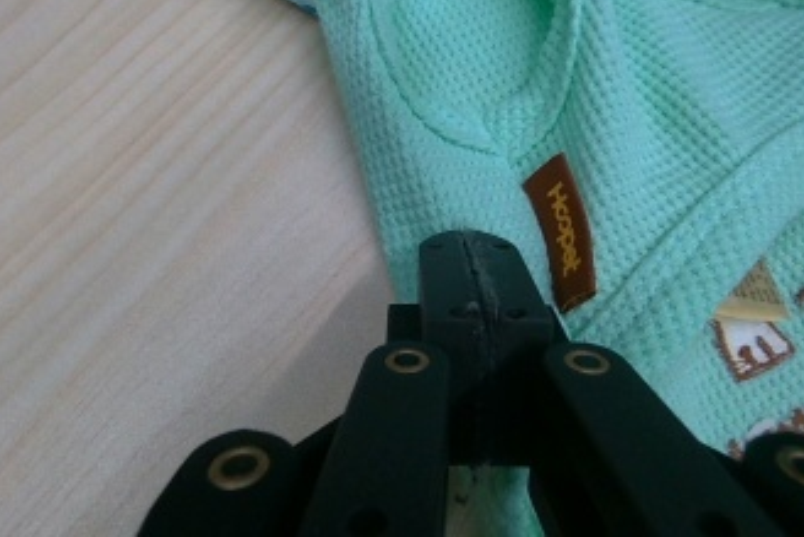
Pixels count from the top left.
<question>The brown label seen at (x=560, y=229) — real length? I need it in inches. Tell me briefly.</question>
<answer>1.1 inches, roughly.</answer>
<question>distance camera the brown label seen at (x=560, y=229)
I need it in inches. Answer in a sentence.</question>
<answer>The brown label seen at (x=560, y=229) sits about 3.8 inches away.</answer>
